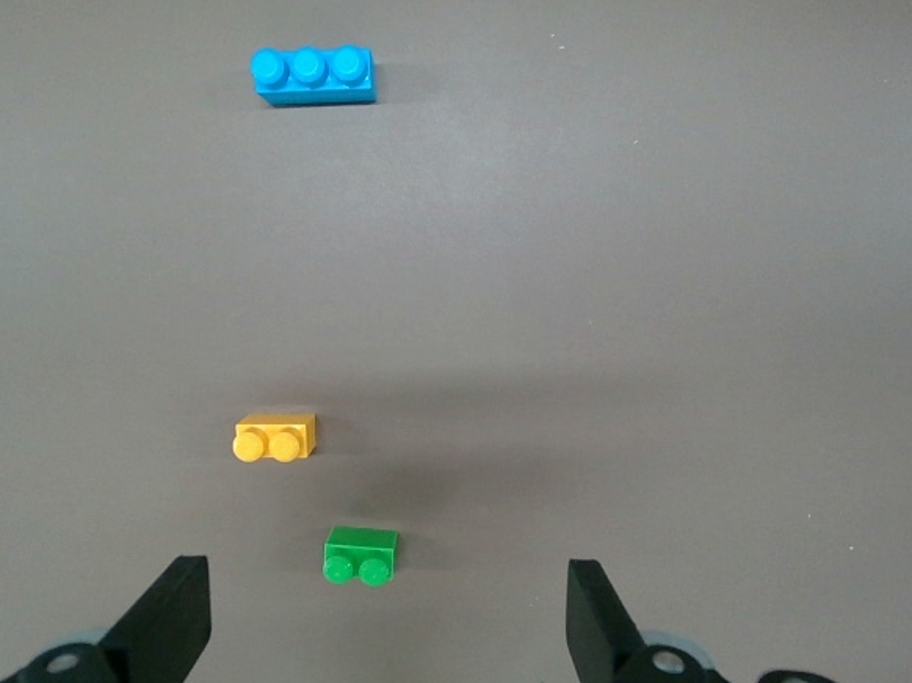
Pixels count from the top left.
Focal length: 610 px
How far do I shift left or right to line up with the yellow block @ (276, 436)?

Left by 0.120 meters

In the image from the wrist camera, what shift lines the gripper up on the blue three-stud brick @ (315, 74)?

Left by 0.079 meters / up by 0.245 meters

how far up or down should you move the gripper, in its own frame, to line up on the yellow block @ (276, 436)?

Down by 0.047 meters

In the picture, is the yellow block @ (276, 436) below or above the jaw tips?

Above

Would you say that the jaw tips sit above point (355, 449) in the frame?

No

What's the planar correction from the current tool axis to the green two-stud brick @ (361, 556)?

Left by 0.051 meters / down by 0.159 meters

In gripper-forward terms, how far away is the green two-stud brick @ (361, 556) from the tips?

0.360 meters

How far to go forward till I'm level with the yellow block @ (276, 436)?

0.348 meters

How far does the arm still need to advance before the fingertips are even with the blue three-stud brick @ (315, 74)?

0.332 meters

